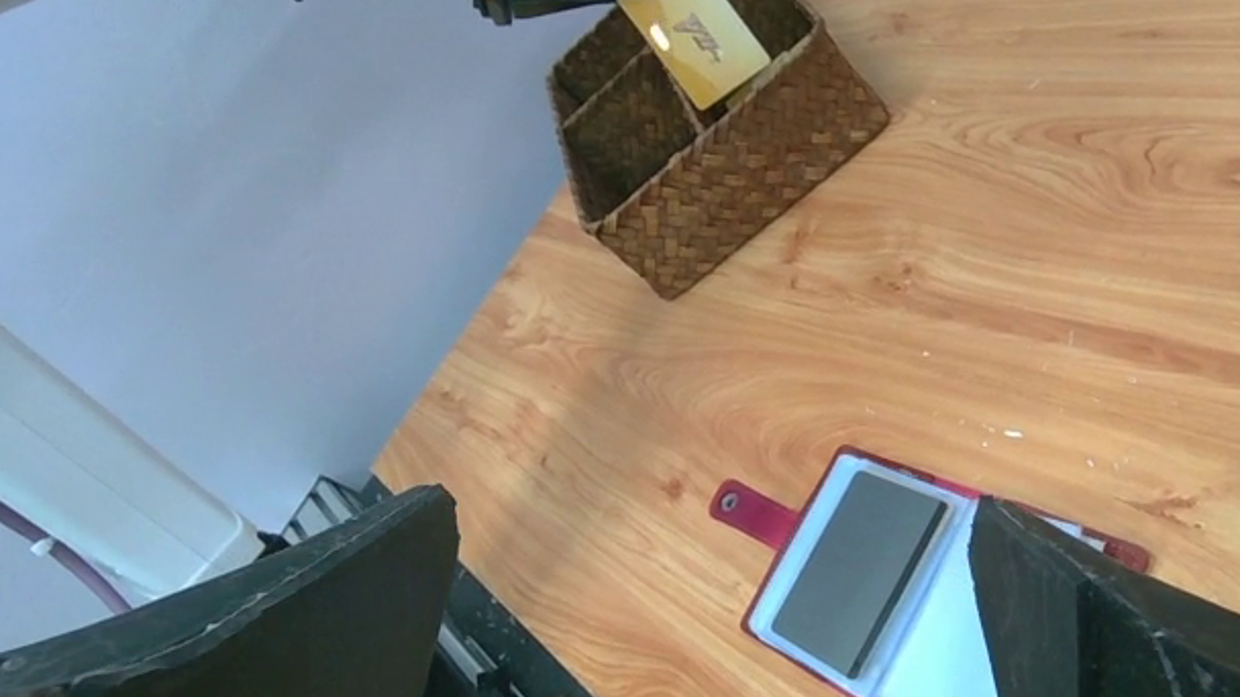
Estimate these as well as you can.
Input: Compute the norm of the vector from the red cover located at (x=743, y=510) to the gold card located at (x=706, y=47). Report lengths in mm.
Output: approx 277 millimetres
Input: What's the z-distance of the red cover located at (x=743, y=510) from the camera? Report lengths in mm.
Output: 428 millimetres.
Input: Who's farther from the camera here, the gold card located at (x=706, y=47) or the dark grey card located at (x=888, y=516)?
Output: The gold card sits farther back.
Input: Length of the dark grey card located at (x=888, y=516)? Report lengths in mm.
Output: close to 85 millimetres
